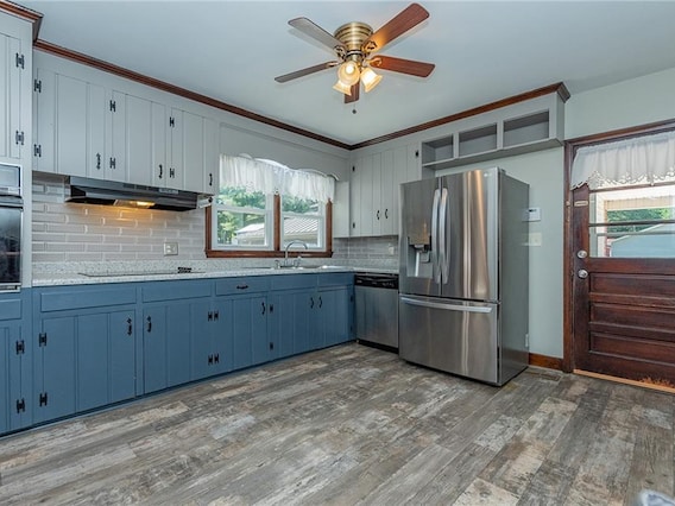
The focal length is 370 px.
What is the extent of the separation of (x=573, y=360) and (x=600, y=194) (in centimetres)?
154

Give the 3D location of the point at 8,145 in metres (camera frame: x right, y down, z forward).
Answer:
(-1.96, -0.64, 2.13)

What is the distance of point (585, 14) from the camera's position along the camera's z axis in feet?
7.65

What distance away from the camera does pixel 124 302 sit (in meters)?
2.60

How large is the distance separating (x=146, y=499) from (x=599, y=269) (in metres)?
3.78

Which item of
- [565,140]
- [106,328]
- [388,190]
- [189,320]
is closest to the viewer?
[106,328]

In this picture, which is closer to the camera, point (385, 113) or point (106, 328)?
point (106, 328)

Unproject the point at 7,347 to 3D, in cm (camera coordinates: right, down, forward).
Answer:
(-196, 56, 212)

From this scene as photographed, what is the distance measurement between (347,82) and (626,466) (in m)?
2.66

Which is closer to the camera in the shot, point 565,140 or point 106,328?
point 106,328

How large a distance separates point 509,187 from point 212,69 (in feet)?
8.74

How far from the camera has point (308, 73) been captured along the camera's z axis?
2.38 metres

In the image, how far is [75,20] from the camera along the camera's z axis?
2284mm

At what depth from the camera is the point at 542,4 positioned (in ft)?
7.31

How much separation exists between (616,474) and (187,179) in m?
3.57

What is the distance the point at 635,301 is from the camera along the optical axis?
10.6 ft

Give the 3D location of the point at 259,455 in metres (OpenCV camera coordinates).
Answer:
(-0.43, 1.13, 2.04)

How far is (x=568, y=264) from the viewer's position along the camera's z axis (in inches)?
139

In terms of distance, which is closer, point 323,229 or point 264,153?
point 264,153

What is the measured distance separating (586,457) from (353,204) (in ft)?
11.8

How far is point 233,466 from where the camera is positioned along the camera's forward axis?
1.94 m

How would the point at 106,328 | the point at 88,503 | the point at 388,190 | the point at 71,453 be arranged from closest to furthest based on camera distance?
the point at 88,503 < the point at 71,453 < the point at 106,328 < the point at 388,190

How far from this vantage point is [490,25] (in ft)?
7.91
